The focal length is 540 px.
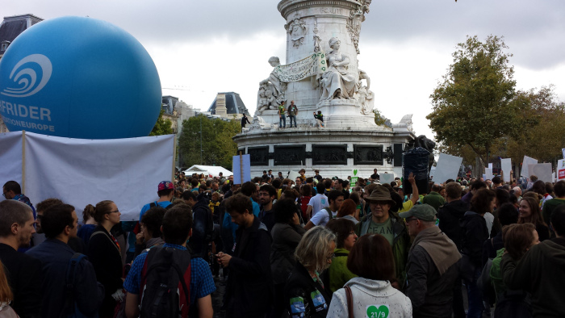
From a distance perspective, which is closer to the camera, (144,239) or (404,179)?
(144,239)

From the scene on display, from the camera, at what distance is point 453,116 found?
135 ft

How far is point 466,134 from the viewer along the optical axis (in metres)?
40.3

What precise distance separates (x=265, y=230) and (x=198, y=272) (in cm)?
141

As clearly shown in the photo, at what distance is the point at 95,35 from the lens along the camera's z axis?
25.7 ft

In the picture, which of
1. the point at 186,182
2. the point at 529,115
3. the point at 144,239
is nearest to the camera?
the point at 144,239

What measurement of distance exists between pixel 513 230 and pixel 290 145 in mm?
23206

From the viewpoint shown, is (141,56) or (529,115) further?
(529,115)

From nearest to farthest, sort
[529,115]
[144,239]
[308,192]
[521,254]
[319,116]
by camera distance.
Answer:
[521,254] → [144,239] → [308,192] → [319,116] → [529,115]

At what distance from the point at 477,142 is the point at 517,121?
317 cm

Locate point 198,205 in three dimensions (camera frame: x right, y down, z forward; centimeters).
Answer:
(-130, 72, 840)

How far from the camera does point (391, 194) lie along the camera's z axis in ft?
25.1

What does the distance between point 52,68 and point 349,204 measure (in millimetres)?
4487

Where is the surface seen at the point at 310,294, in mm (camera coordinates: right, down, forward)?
(217, 1058, 4188)

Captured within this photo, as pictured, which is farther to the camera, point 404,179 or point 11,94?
point 404,179

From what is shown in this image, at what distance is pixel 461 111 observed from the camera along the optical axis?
40.5 metres

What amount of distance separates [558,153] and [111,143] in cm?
5140

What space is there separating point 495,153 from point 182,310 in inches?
2605

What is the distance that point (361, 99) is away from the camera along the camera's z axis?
30000mm

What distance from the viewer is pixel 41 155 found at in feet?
23.4

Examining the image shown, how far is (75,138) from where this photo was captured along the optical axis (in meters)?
7.45

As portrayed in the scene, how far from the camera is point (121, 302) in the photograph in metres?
4.71

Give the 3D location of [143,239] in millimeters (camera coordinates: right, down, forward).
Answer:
(-1433, 827, 5539)
